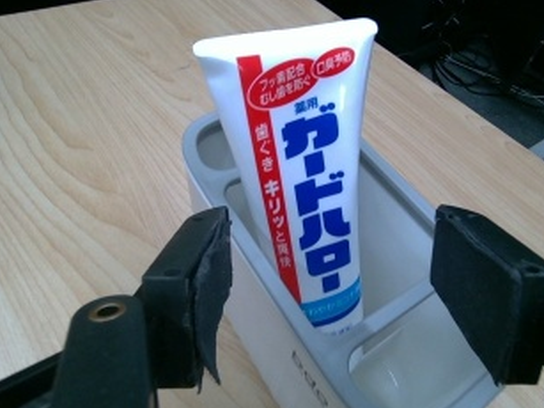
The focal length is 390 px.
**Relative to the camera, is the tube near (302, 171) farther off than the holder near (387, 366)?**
nope

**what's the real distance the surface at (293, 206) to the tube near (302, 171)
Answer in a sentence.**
The distance is about 0.013 m.

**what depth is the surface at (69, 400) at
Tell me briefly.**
Depth: 0.049 m.

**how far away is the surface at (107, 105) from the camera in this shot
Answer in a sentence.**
It's about 0.344 m away.

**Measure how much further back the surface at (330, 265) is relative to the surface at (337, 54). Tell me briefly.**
Looks like 0.025 m.

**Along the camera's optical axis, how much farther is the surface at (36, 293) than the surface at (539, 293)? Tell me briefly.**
Roughly 0.173 m farther from the camera.

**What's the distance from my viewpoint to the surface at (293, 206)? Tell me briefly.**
Roughly 0.137 m.

